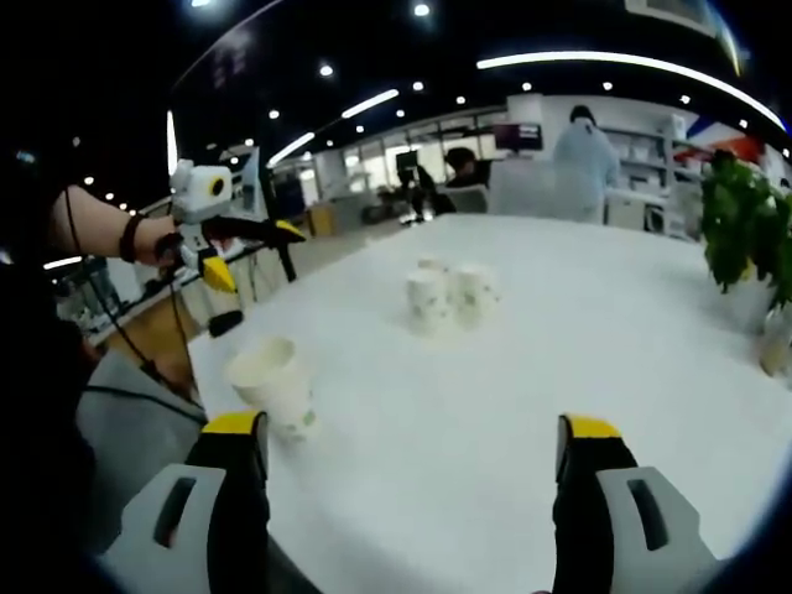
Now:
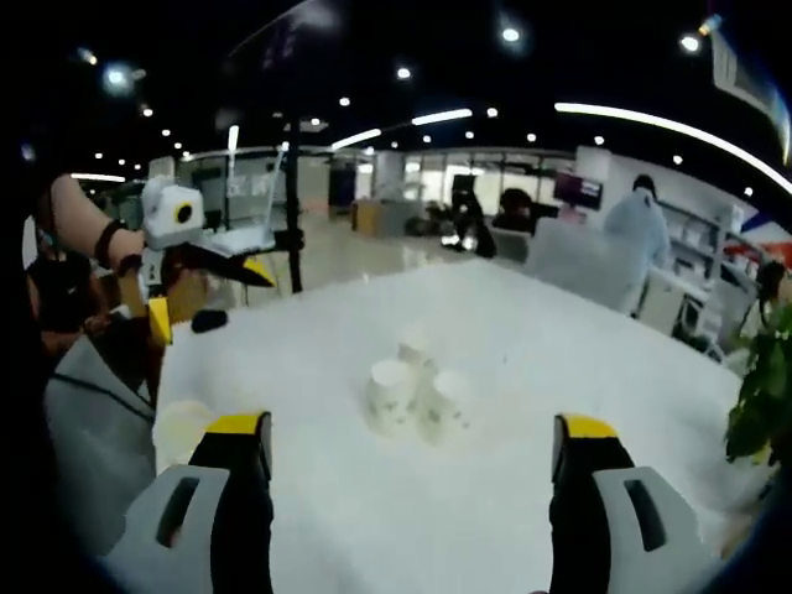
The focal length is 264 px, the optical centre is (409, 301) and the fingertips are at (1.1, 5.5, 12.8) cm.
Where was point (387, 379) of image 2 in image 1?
[424, 278]
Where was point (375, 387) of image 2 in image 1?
[416, 288]
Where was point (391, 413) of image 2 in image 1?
[434, 308]
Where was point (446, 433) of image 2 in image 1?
[482, 312]
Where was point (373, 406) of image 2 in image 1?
[416, 308]
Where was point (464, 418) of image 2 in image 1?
[494, 292]
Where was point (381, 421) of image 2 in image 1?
[426, 319]
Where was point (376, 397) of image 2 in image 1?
[419, 298]
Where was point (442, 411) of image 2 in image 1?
[475, 290]
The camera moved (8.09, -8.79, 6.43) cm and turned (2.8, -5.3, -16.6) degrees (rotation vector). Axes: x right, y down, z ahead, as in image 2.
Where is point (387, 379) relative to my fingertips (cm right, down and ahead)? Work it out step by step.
Match in image 1: (424, 278)
Lens distortion: small
With the camera's turn undone = (424, 278) rotated by (-2.8, 5.3, 16.6) degrees = (452, 299)
Disparity in y = 299 - 379 = -80 px
Pixels from centre = 299 - 301 = -2 px
Depth = (focal length × move down - pixels from centre × move ahead) / disparity = (264 × (-8.79) - (-2) × 6.43) / (-80) = (-2320.56 - (-12.86)) / (-80) = -2307.7 / (-80) = 28.8 cm
Right of the camera ≈ -2.4 cm
Down from the camera ≈ 8.8 cm
From the fingertips = (right, down, depth) - fingertips = (-2.4, 8.8, 28.8) - (1.1, 5.5, 12.8) = (-3.5, 3.3, 16.0) cm
Between the fingers? no
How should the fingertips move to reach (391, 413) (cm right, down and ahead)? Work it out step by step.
Match in image 1: (434, 308)
Lens distortion: too large to triangulate
Depth by eye ≈ 28.3 cm
Right of the camera ≈ -2.0 cm
Down from the camera ≈ 12.9 cm
From the fingertips = (right, down, depth) - fingertips = (-2.0, 12.9, 28.3) - (1.1, 5.5, 12.8) = (-3.1, 7.4, 15.5) cm
Between the fingers? no
